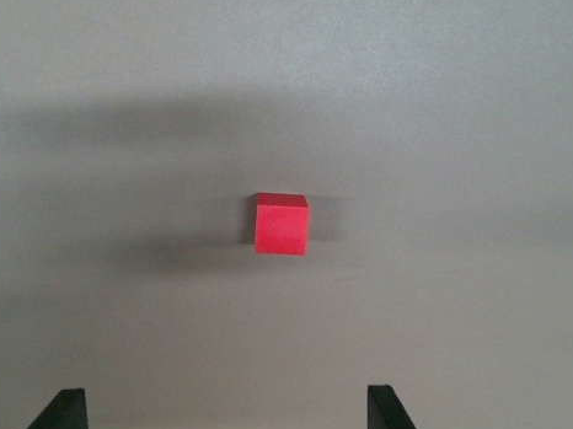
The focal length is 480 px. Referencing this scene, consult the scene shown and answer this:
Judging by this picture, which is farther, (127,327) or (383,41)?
(127,327)

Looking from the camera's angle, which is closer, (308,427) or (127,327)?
(127,327)

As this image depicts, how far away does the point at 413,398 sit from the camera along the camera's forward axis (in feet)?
1.335

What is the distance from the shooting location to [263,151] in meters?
0.344

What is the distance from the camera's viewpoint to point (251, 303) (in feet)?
1.231

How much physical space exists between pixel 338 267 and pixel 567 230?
0.176 m

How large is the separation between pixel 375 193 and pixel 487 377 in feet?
0.625

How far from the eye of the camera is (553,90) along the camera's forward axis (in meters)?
0.343

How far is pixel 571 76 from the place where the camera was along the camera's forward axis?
34.1 centimetres

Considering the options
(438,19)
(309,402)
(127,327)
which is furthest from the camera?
(309,402)

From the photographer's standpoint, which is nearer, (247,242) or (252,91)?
(252,91)

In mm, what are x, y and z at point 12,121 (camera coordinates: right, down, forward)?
(-195, -67, 327)

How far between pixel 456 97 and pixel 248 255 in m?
0.188

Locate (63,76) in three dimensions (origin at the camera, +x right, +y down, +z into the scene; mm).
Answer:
(-155, -96, 322)

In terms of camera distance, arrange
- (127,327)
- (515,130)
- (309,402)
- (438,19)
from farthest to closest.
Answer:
1. (309,402)
2. (127,327)
3. (515,130)
4. (438,19)

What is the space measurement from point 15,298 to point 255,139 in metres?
0.228

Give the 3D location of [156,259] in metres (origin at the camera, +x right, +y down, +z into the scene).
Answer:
(-0.100, 0.035, 0.361)

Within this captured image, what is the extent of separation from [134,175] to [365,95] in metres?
0.175

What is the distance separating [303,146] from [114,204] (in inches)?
5.73

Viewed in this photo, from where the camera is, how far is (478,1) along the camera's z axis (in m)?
0.324

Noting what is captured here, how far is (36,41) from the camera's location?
31.4 cm

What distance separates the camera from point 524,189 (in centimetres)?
36.2

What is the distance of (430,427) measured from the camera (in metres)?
0.416
